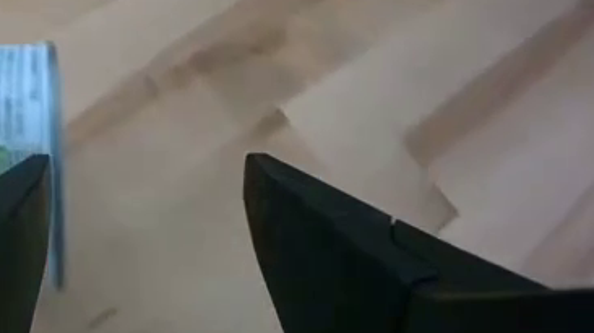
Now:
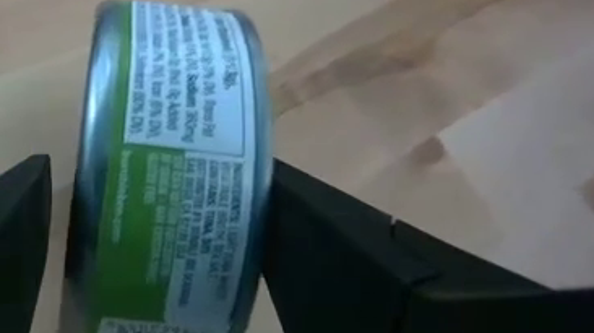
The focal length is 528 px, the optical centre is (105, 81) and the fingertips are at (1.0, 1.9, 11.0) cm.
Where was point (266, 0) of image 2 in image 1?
[133, 10]
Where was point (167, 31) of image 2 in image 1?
out of view
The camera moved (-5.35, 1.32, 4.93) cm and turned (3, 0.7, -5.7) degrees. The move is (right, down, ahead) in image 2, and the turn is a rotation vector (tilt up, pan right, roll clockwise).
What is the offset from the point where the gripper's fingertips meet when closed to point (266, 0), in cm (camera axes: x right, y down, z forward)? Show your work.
Same point in image 1: (133, 10)
Lens distortion: small
Corrected for the turn = (133, 10) rotated by (-3, -0.7, 5.7) degrees = (132, 41)
Disparity in x = 132 - 266 = -134 px
Pixels from centre = 132 - 105 = 27 px
Depth = (focal length * move right - pixels from centre * move ahead) / disparity = (528 * (-5.35) - 27 * 4.93) / (-134) = (-2824.8 - 133.11) / (-134) = -2957.91 / (-134) = 22.1 cm
Right of the camera = (x - centre x) * depth / focal length = (266 - 105) * 22.1 / 528 = 6.7 cm
Down from the camera = (y - centre y) * depth / focal length = (0 - 81) * 22.1 / 528 = -3.4 cm
Offset = (right, down, depth) - fingertips = (6.7, -3.4, 22.1) - (1.0, 1.9, 11.0) = (5.7, -5.3, 11.1) cm
Between the fingers? no
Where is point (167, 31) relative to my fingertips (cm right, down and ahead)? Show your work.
Same point in image 1: out of view, so can't triangulate
Depth by eye ~ 10.6 cm
Right of the camera = (x - centre x) * depth / focal length = (167 - 105) * 10.6 / 528 = 1.2 cm
Down from the camera = (y - centre y) * depth / focal length = (31 - 81) * 10.6 / 528 = -1.0 cm
Offset = (right, down, depth) - fingertips = (1.2, -1.0, 10.6) - (1.0, 1.9, 11.0) = (0.2, -2.9, -0.4) cm
Between the fingers? no
